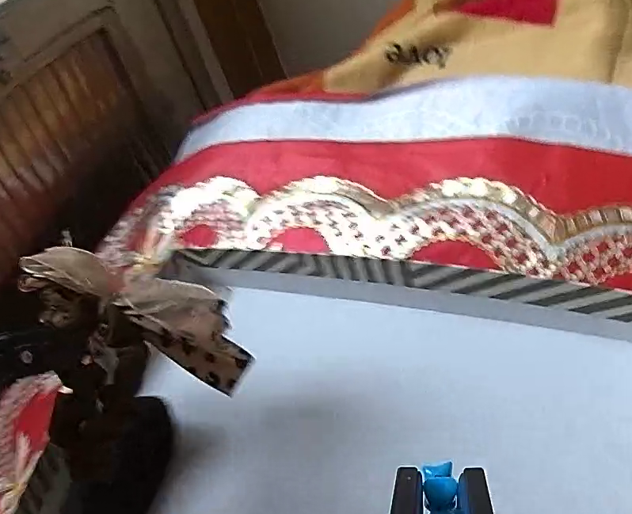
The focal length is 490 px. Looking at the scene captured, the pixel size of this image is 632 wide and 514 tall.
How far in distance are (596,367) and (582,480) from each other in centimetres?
6.0

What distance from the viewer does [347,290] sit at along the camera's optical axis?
0.948ft

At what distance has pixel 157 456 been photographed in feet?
0.798

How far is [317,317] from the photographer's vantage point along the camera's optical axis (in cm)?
29.3

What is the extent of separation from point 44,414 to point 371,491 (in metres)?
0.281

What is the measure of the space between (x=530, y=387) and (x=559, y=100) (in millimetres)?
183

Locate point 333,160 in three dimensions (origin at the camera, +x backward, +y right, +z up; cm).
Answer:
(-35.4, 1.0, 7.1)

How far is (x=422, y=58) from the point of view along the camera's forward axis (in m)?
0.360

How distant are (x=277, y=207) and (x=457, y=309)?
160 mm

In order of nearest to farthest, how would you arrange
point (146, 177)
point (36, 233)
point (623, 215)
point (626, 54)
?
point (623, 215) < point (626, 54) < point (36, 233) < point (146, 177)

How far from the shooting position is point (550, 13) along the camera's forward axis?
12.32 inches

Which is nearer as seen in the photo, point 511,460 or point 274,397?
point 511,460

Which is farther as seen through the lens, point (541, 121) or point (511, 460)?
point (541, 121)

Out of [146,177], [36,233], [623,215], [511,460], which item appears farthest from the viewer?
[146,177]

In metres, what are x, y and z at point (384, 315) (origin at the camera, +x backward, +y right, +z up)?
(-0.275, 0.039, -0.033)

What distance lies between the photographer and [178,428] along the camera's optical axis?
0.271 metres

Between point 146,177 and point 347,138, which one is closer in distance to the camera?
point 347,138

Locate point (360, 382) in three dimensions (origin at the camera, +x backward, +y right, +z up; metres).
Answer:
(-0.248, 0.023, -0.065)

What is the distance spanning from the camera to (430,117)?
1.068 feet

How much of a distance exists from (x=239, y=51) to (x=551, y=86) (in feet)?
1.824

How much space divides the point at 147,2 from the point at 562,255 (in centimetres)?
63.4

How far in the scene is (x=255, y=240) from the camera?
0.349 metres

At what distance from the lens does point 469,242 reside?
10.40 inches
